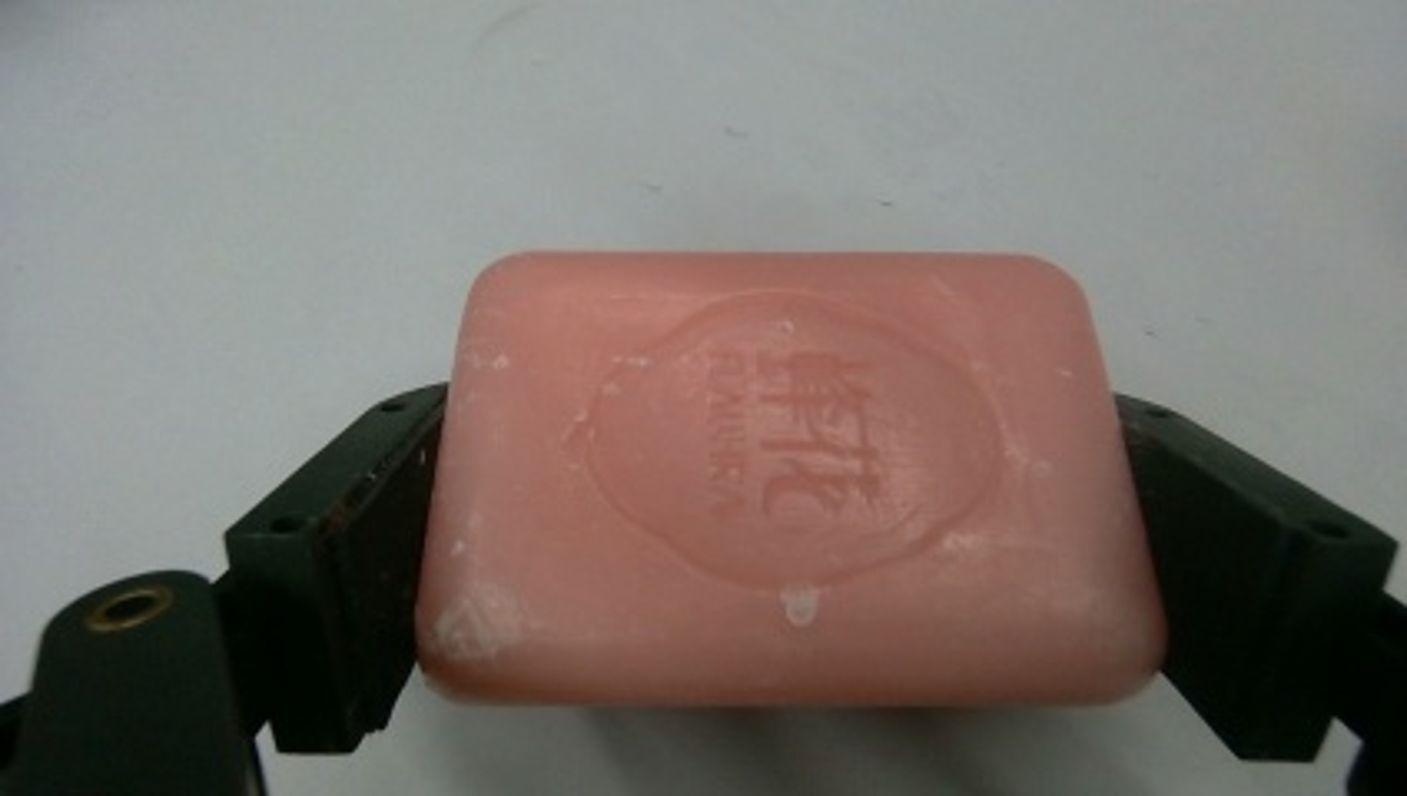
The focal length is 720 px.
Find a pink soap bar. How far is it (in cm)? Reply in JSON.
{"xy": [788, 505], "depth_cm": 7.4}
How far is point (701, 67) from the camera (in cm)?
16.9
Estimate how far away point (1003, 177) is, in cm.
14.7
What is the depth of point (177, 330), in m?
0.15
